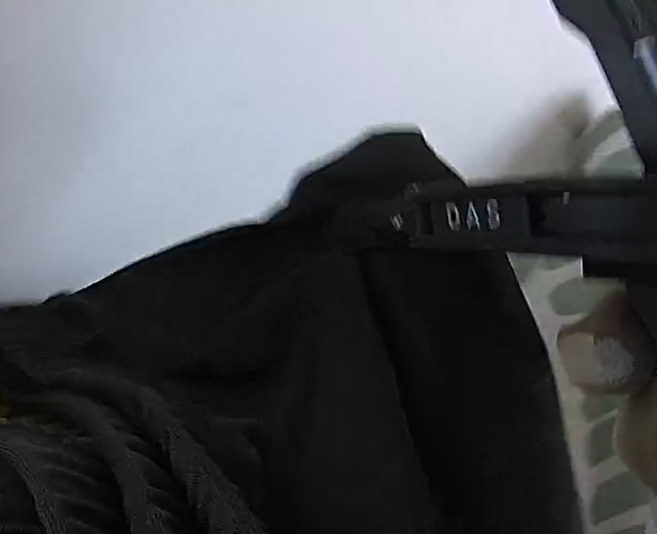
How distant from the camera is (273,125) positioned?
34.4cm

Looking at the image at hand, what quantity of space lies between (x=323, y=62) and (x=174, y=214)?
12.6 cm

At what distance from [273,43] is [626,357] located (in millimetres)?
245

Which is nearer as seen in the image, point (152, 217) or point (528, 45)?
point (152, 217)

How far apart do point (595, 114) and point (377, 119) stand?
299mm

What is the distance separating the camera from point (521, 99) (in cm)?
47.7

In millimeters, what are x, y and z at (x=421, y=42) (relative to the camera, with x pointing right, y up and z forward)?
(67, 151, 383)

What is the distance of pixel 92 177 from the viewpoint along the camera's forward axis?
288 mm

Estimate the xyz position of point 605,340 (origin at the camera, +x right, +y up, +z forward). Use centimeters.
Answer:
(7.7, -1.6, 15.4)

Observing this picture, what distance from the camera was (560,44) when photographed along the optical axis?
18.62 inches

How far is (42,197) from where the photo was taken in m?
0.27

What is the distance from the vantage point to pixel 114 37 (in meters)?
0.26

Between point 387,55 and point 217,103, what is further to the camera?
point 387,55

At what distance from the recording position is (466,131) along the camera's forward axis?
0.45 meters

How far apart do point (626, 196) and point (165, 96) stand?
0.767 ft

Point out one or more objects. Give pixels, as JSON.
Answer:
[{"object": "soft black fabric pants", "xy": [309, 394]}]

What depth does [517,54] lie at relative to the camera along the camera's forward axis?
0.45 meters
